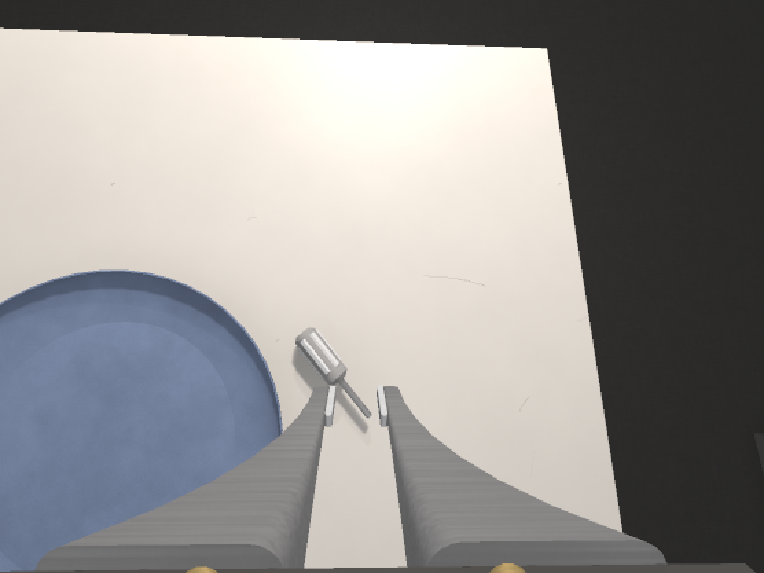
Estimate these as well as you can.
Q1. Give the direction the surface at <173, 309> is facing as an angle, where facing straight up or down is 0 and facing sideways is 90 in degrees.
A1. 14

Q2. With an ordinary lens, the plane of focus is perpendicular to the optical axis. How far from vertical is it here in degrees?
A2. 78

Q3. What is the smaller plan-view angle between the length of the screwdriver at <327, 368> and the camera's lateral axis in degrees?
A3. 49

